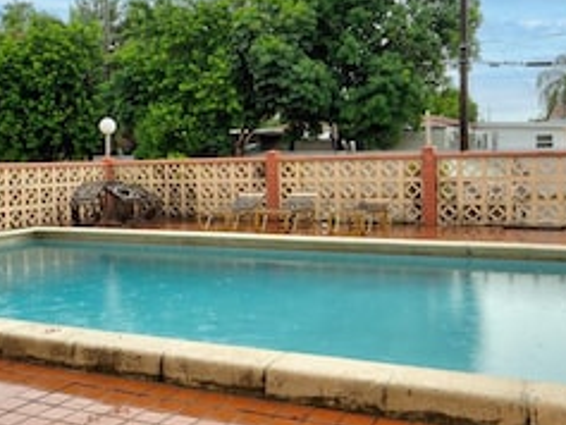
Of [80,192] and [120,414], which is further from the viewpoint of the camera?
[80,192]

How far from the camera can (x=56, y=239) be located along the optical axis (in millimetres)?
11979

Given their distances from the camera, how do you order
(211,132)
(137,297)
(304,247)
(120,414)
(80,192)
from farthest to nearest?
(211,132)
(80,192)
(304,247)
(137,297)
(120,414)

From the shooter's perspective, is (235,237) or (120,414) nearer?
(120,414)

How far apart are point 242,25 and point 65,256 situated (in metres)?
11.3

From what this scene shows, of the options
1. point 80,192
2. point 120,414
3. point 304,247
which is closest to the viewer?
point 120,414

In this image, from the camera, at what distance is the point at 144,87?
70.0ft

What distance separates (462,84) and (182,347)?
13.9 m

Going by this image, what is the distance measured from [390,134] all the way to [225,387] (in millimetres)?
18792

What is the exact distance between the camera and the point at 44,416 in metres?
3.70

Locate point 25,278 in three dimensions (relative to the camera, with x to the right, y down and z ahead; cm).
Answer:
(-333, 82, 942)

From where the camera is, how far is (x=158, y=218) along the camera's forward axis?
46.6ft

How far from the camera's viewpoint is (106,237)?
11595 mm

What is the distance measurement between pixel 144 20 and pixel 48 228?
11475mm

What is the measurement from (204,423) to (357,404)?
0.75 m

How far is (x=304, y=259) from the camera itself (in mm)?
10096

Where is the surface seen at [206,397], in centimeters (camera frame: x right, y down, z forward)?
(-41, 97, 397)

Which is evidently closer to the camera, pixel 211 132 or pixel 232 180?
pixel 232 180

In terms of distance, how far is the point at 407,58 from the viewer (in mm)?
21399

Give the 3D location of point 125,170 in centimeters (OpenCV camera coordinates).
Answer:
(-318, -86, 1458)

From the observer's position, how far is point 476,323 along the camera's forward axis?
271 inches

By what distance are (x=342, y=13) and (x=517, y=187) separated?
427 inches

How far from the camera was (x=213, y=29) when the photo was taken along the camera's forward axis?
20.5m
